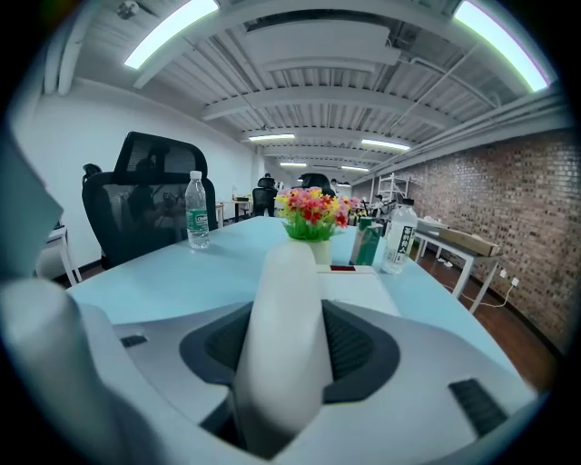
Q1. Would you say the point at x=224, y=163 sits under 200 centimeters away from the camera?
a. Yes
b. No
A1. b

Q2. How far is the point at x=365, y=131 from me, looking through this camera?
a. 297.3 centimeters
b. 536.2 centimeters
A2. a

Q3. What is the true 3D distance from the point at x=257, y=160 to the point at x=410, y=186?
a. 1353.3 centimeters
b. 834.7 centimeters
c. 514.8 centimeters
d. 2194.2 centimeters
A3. c

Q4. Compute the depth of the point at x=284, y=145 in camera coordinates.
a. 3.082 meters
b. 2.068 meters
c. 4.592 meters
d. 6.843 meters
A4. c

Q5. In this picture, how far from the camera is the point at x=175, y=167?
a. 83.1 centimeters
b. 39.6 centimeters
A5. b

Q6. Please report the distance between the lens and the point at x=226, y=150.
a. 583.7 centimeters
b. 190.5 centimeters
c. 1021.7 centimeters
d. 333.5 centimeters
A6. d

